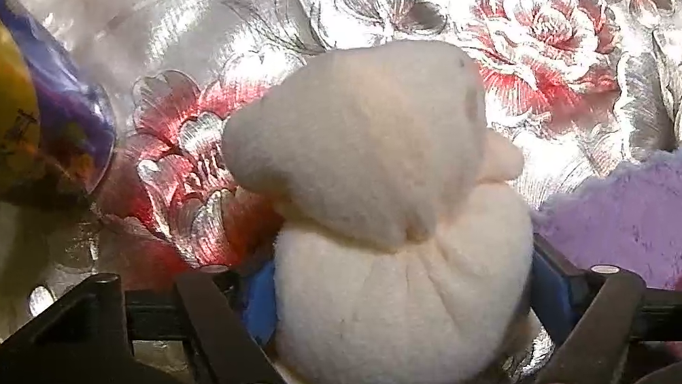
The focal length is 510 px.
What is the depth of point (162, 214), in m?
0.158
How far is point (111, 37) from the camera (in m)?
0.172
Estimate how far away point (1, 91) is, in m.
0.089
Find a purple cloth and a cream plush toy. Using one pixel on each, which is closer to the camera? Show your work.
Purple cloth: at (657, 218), depth: about 17.0 cm
Cream plush toy: at (404, 240), depth: about 11.2 cm
Compare the depths: 11.2 < 17.0
Closer to the camera: cream plush toy
